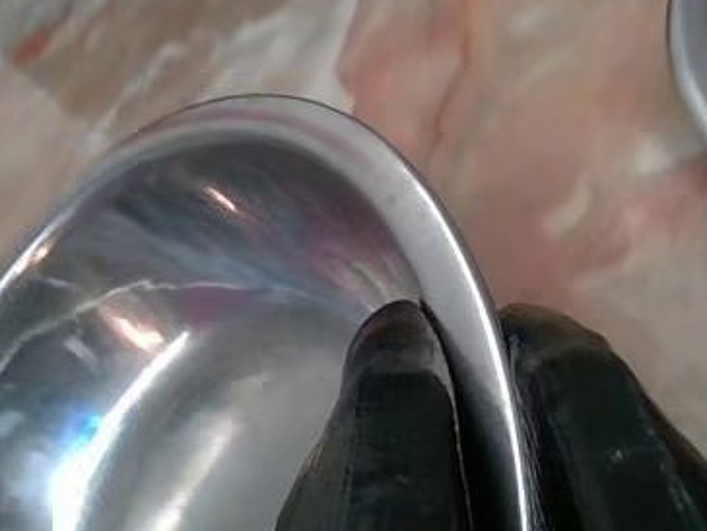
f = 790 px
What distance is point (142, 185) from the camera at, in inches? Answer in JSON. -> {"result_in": 6.6}
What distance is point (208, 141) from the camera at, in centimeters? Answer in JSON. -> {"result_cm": 14.9}
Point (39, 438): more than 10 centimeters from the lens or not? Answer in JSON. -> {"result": true}
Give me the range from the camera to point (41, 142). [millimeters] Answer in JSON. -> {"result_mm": 377}
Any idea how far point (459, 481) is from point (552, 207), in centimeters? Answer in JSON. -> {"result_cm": 10.5}
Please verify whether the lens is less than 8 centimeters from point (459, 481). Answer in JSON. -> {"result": true}
